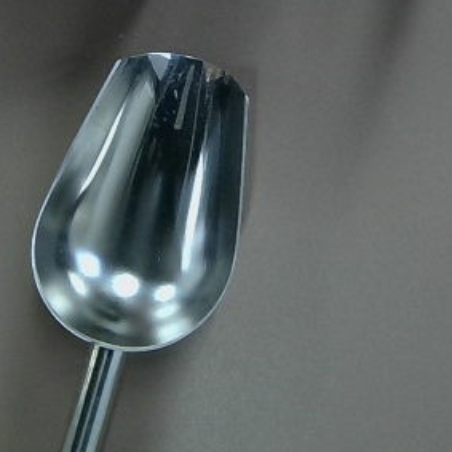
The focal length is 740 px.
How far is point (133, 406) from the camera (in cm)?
39.8
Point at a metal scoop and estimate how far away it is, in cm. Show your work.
Position in the image: (136, 226)
Endpoints: (33, 268), (220, 295)
Size in the image = sqrt((220 - 33)**2 + (295 - 268)**2) = 189 px
Actual size ~ 9.1 cm
Depth = focal length * actual size / size in the image = 740 * 9.1 / 189 = 35.6 cm
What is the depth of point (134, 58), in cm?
37.5
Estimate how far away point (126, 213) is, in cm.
36.6
